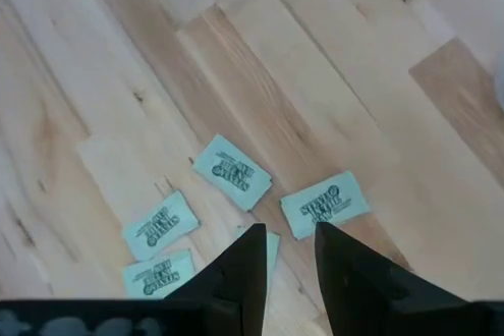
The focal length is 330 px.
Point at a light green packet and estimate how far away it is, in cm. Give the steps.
Position in the image: (330, 202)
Endpoints: (288, 220), (359, 190)
Size in pixels = √((359 - 288)² + (220 - 190)²) = 77 px
Real size ≈ 5.9 cm
Depth = focal length × real size / size in pixels = 330 × 5.9 / 77 = 25.3 cm
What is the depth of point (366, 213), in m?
0.252
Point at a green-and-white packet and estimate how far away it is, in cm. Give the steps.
Position in the image: (226, 167)
Endpoints: (205, 150), (260, 196)
Size in pixels = √((260 - 205)² + (196 - 150)²) = 72 px
Real size ≈ 6.0 cm
Depth = focal length × real size / size in pixels = 330 × 6.0 / 72 = 27.5 cm
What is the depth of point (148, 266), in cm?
27.1
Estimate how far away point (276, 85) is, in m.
0.270
